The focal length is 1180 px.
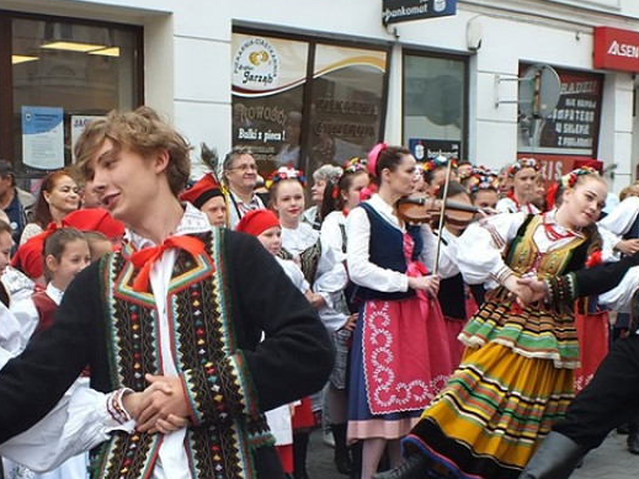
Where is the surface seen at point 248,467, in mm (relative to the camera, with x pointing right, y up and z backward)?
(-174, -559, -2868)

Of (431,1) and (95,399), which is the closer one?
(95,399)

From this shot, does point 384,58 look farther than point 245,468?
Yes

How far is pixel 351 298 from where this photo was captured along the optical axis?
730 cm

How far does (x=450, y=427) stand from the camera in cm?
613

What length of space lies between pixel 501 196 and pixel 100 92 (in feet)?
13.1

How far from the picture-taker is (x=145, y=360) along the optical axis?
9.54 feet

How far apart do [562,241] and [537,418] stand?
98cm

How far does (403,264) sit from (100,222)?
6.41 feet

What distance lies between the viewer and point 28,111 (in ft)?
35.8

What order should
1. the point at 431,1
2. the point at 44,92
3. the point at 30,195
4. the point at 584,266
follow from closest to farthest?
the point at 584,266 → the point at 30,195 → the point at 44,92 → the point at 431,1

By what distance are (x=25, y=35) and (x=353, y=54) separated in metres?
4.38

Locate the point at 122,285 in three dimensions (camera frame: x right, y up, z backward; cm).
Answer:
(-50, -11, -297)

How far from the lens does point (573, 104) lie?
17.7 metres

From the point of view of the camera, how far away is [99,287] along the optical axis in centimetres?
300

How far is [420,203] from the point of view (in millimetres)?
6987

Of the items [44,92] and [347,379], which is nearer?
[347,379]

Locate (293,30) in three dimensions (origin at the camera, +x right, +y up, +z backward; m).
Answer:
(-0.29, 2.25, -12.98)

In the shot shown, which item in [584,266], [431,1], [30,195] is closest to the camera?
[584,266]

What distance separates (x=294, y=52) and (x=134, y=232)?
33.4ft

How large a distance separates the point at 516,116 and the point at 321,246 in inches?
376

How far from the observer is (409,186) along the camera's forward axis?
6901 mm

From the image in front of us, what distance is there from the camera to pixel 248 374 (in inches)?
110
